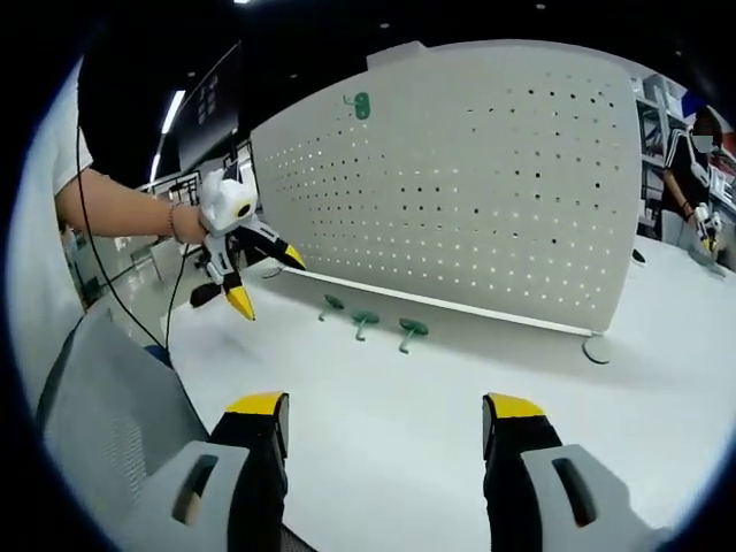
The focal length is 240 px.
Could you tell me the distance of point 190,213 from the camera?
269 millimetres

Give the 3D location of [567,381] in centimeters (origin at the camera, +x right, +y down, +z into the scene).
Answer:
(21.3, 11.3, 20.1)

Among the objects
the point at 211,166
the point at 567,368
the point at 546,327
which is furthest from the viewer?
the point at 211,166

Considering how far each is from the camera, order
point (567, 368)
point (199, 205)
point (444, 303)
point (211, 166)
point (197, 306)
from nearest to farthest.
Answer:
point (567, 368), point (199, 205), point (444, 303), point (197, 306), point (211, 166)

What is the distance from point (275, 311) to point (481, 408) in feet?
1.220

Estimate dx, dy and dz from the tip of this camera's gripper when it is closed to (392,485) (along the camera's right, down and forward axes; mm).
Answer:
(-2, 110, 19)

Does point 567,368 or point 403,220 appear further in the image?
point 403,220

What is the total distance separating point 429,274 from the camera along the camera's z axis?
36.4 centimetres

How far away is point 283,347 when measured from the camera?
323 millimetres

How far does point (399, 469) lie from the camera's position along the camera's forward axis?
161mm

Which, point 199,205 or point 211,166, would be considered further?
point 211,166

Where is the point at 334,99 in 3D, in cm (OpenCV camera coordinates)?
(-7.6, -29.5, 30.4)

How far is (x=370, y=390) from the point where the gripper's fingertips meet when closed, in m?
0.136

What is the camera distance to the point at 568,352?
0.778 ft

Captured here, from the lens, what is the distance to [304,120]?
353mm

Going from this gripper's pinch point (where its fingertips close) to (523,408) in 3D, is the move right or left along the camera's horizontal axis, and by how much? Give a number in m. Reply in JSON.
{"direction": "right", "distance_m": 0.050}

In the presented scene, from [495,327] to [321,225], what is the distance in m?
0.351

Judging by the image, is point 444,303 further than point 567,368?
Yes

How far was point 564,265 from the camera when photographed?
24.1 cm

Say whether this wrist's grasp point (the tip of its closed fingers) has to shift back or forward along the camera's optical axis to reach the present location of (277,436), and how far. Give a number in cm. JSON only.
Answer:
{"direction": "back", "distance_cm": 5.2}

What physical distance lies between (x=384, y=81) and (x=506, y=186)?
220 mm

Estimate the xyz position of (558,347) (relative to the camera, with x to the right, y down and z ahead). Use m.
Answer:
(0.232, 0.085, 0.249)

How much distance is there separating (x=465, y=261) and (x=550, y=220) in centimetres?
13.2

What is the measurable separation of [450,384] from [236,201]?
0.338 metres

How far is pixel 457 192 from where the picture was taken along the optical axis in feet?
0.934

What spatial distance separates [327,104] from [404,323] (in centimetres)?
37.1

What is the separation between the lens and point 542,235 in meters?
0.245
